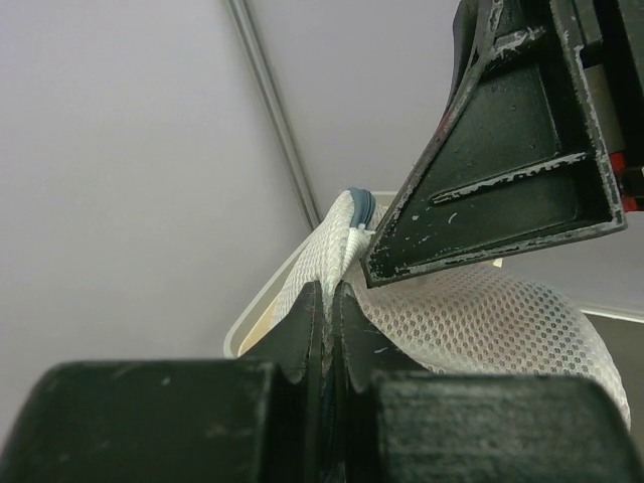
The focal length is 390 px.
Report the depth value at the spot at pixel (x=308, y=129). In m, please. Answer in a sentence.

The camera is separated from the spot at pixel (x=308, y=129) by 0.727 metres.

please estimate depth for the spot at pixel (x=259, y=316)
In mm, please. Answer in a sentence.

The spot at pixel (x=259, y=316) has a depth from the camera of 528 millimetres.

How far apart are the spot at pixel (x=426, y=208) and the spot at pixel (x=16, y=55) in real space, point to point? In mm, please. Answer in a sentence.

The spot at pixel (x=426, y=208) and the spot at pixel (x=16, y=55) are 486 millimetres apart.

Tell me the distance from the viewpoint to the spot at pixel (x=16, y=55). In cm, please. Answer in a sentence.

The spot at pixel (x=16, y=55) sits 40.7 centimetres from the camera.

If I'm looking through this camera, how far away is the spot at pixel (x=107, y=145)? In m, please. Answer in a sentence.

In camera coordinates, the spot at pixel (x=107, y=145) has a depth of 0.494 metres.

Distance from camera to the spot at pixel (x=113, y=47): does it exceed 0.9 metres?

no

